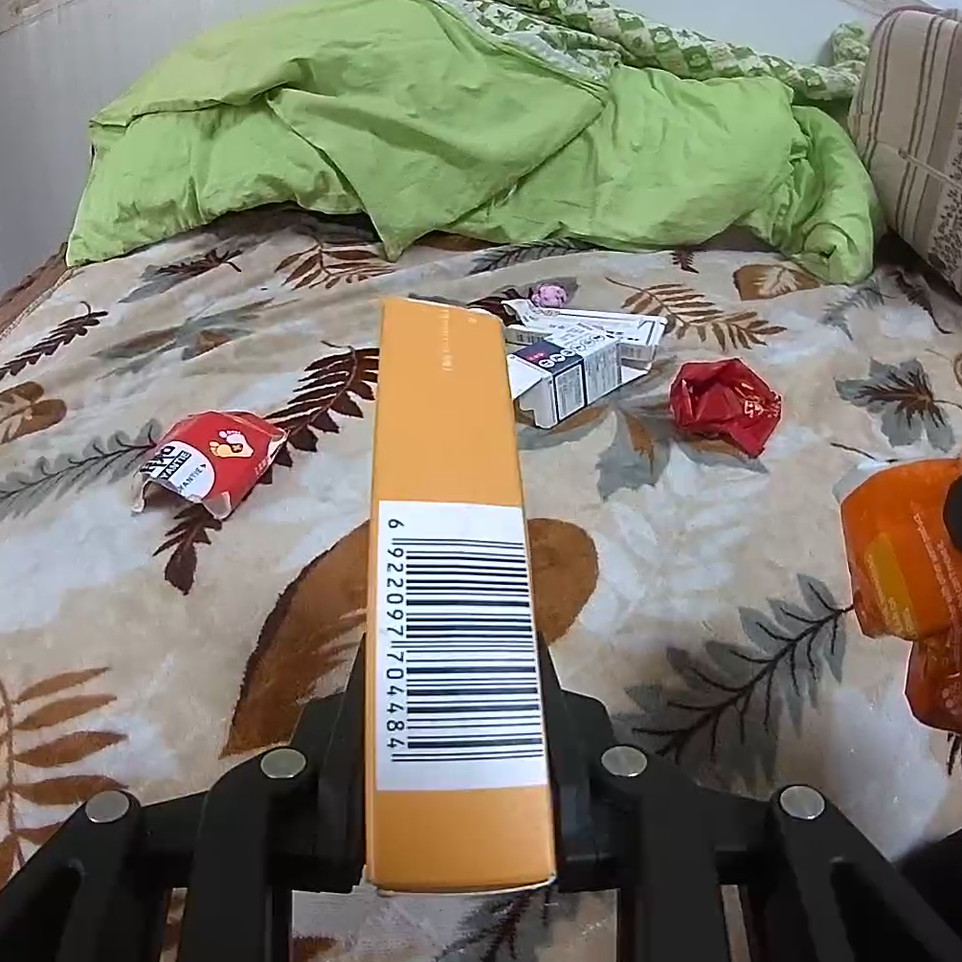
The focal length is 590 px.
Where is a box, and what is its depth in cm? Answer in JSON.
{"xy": [458, 794], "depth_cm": 6.8}
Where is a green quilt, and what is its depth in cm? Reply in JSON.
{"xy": [474, 103], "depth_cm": 54.4}
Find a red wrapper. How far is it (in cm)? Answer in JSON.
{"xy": [719, 396], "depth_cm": 32.2}
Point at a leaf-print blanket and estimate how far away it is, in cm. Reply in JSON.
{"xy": [59, 643], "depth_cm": 21.4}
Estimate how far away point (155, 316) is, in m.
0.481
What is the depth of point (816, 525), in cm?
27.1
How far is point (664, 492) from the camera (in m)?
0.299
